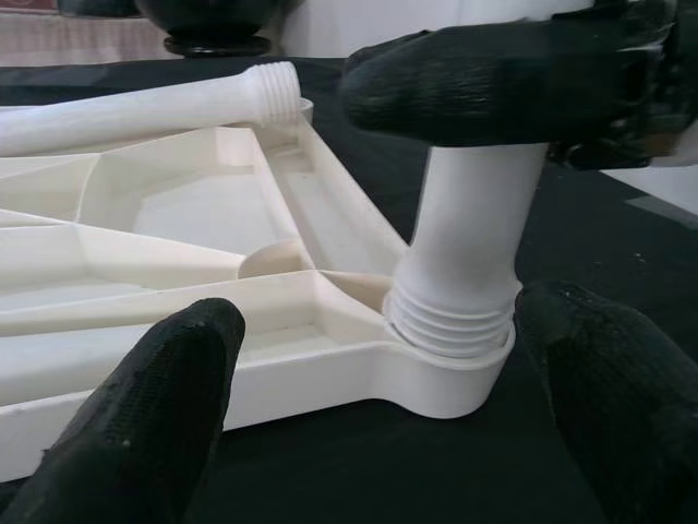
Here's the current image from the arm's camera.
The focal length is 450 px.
Input: what is distance of point [375, 211] to the camera
Output: ~0.235 m.
Input: Could you estimate how far point [392, 436] is from the camera?
Output: ~0.157 m.
Input: From where the camera sits, does point [229, 289] lie nearer than point [10, 216]?
Output: Yes.
Input: How far is point [370, 225] from me, looking through this camera?
Output: ~0.246 m.
